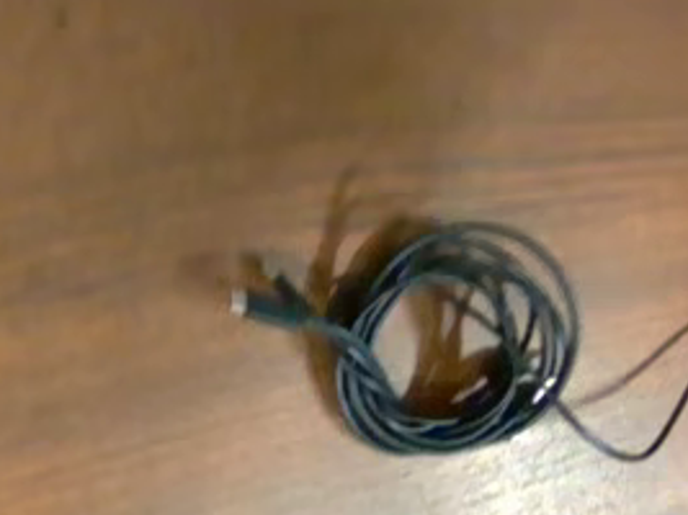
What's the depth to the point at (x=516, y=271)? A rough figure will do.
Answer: 40 centimetres.
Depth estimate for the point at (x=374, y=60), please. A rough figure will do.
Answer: Looks like 36 centimetres.
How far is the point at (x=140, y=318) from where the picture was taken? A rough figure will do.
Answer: Estimated at 31 centimetres.
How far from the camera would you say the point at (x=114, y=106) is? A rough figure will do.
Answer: 30 centimetres or so.
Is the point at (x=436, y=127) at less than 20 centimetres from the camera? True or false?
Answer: false
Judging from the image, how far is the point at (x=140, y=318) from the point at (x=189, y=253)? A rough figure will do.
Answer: They're about 3 centimetres apart.
